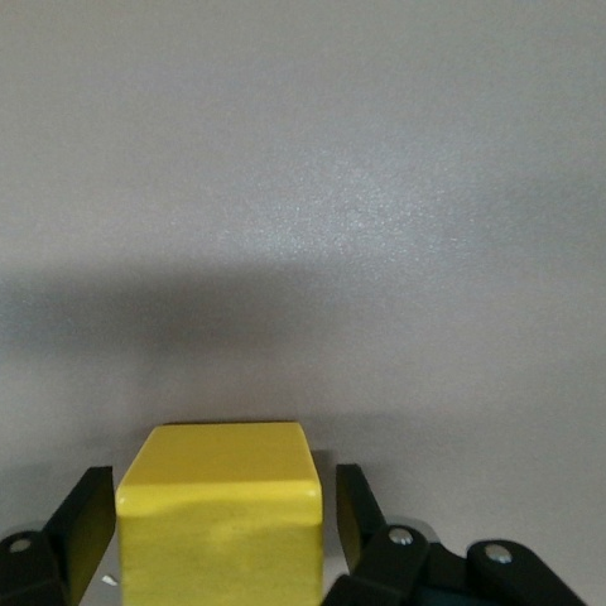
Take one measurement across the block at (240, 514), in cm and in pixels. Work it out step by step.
Real size ~ 5.1 cm
Edge pixels: (118, 514), (321, 514)
Size in the image = 321 - 118 = 203 px
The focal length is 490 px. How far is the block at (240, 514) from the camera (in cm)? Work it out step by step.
Distance from the camera = focal length * real size / size in the image = 490 * 5.1 / 203 = 12.3 cm
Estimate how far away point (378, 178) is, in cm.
16.0
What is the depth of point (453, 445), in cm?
16.7
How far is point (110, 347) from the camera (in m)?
0.164
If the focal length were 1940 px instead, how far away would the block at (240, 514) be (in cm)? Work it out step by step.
Distance from the camera = focal length * real size / size in the image = 1940 * 5.1 / 203 = 48.7 cm
